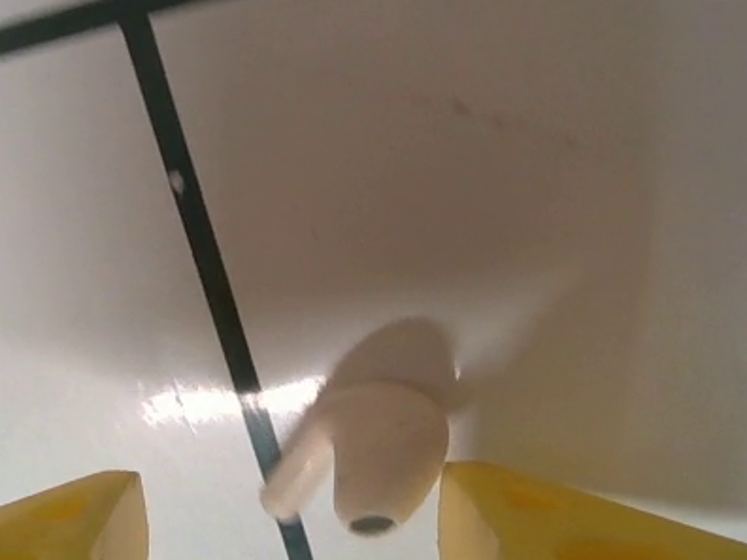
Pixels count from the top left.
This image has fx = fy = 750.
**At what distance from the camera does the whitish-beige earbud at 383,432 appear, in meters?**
About 0.094m

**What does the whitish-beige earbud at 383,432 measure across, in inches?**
About 0.8in

